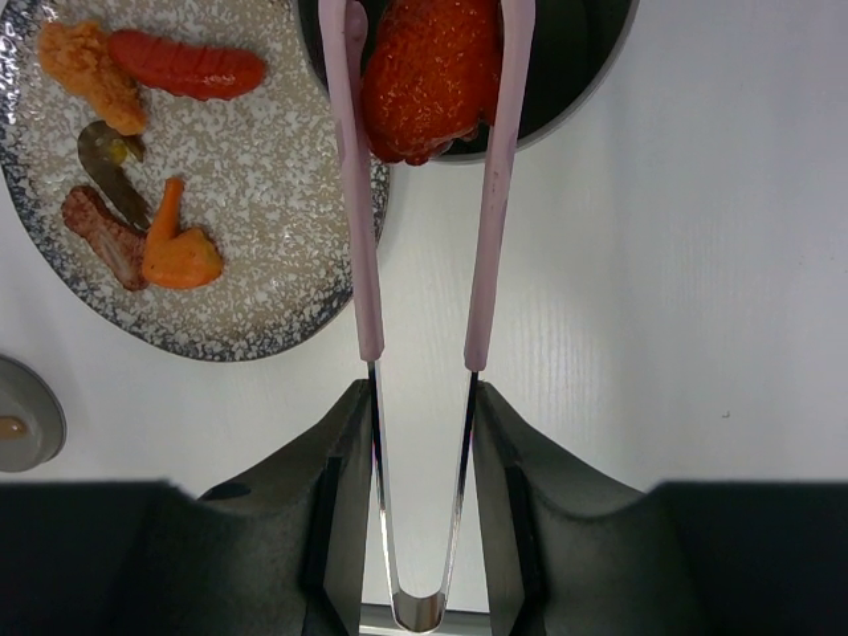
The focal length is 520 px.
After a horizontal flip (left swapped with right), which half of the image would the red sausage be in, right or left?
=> Right.
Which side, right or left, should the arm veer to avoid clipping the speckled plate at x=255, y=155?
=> Right.
